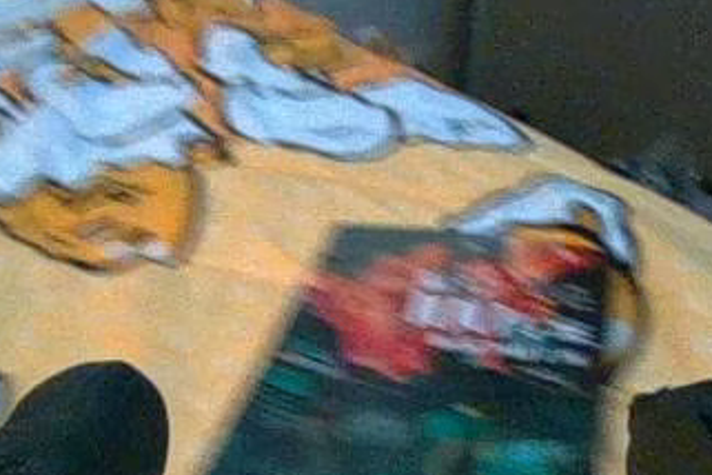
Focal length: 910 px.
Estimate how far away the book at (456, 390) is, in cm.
35.3
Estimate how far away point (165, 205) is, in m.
0.486
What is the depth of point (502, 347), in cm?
36.8
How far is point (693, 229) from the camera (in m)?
0.464
